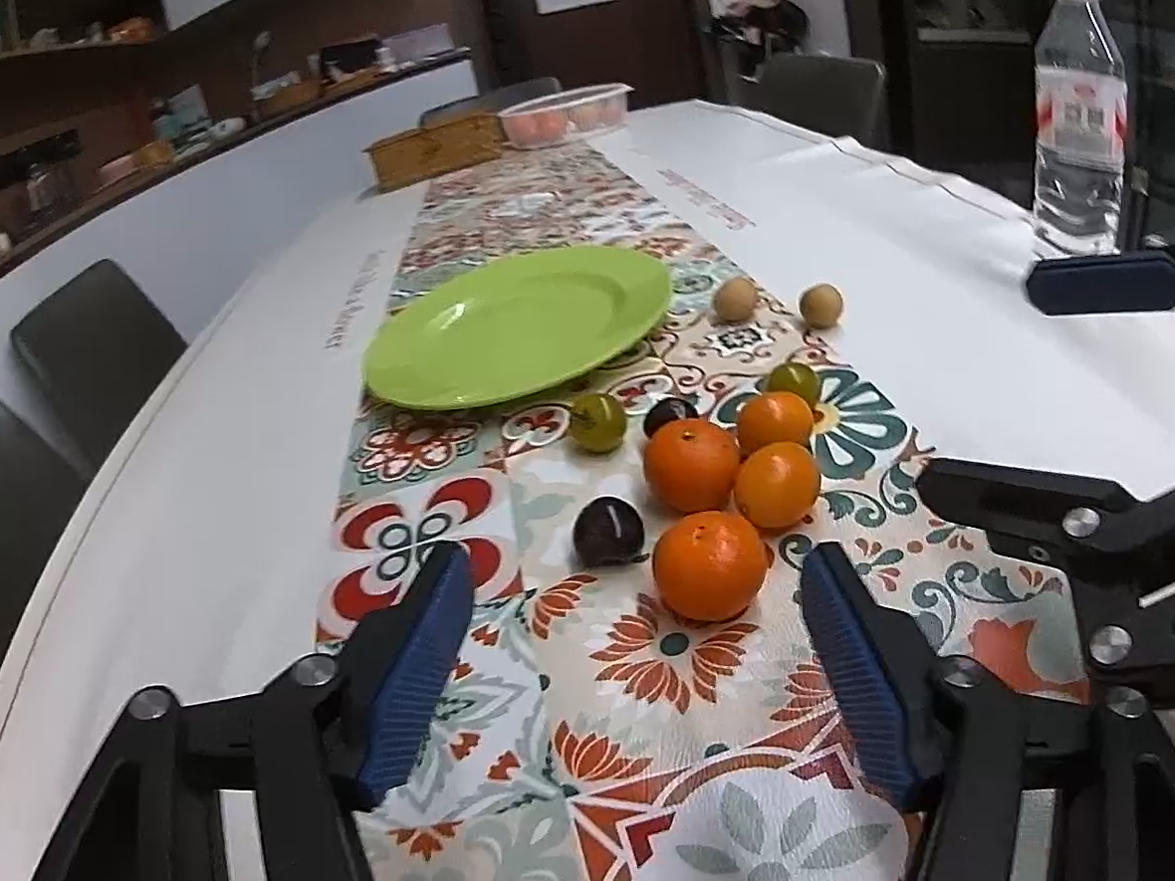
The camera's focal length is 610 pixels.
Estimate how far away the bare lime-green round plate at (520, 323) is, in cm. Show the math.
Actual size: about 21.7 cm
Opposite edges: (363, 369), (671, 283)
Size in the image = sqrt((671 - 363)^2 + (369 - 283)^2) = 320 px
Distance = focal length * actual size / size in the image = 610 * 21.7 / 320 = 41.4 cm
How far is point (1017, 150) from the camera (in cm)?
207.7
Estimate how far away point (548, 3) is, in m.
2.114
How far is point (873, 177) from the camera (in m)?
0.602
